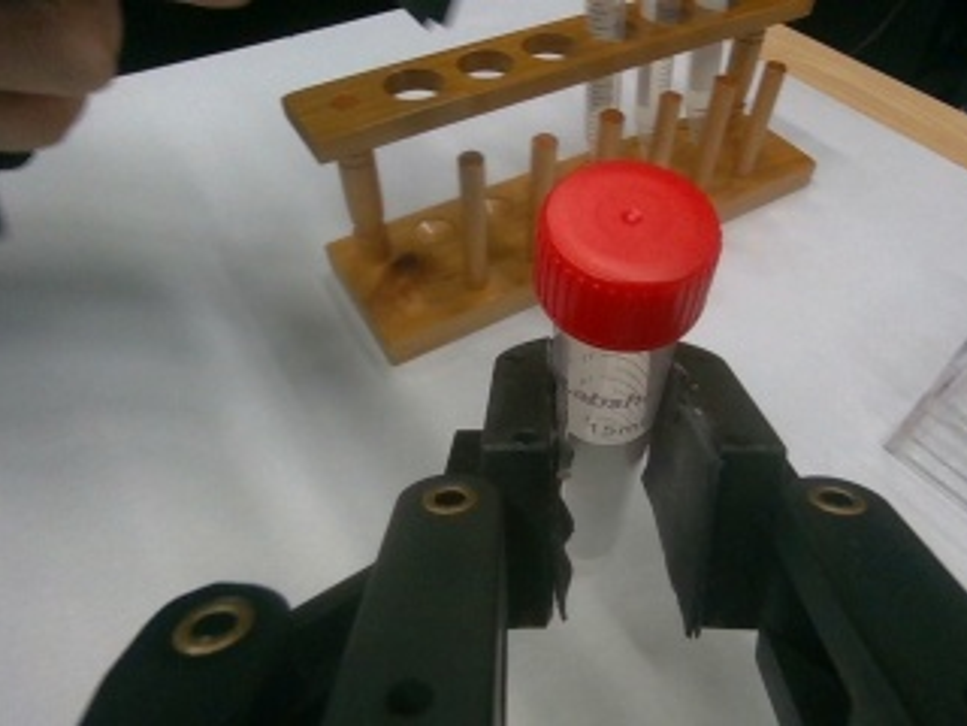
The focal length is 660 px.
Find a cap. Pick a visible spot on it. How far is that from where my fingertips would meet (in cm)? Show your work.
Where the fingertips would meet: pixel (591, 400), depth ≈ 11.2 cm
Cap: pixel (627, 225), depth ≈ 6.1 cm
Forward = object depth - fingertip depth = 6.1 - 11.2 = -5.1 cm
Right of the fingertips ≈ -0.1 cm
Down from the fingertips ≈ -1.9 cm
Straight-line distance = √(forward² + right² + down²) = √((-5.1)² + (-0.1)² + (-1.9)²) = 5.4 cm
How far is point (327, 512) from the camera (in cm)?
22.2
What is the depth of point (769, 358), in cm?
27.2
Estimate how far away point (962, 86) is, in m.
1.431
